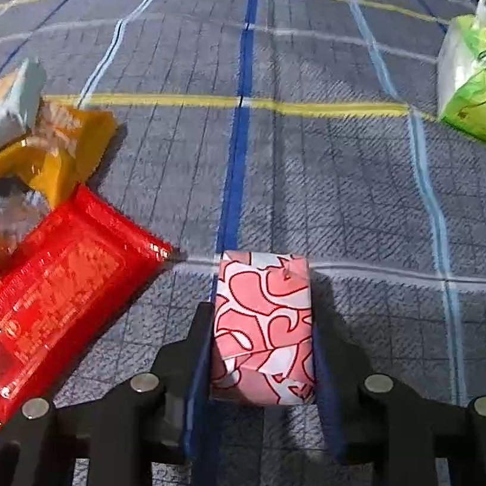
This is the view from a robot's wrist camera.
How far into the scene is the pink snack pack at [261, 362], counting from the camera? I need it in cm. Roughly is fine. Estimated at 10 centimeters.
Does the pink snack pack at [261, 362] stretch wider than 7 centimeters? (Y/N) N
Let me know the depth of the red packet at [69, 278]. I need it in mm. Roughly 127 millimeters.
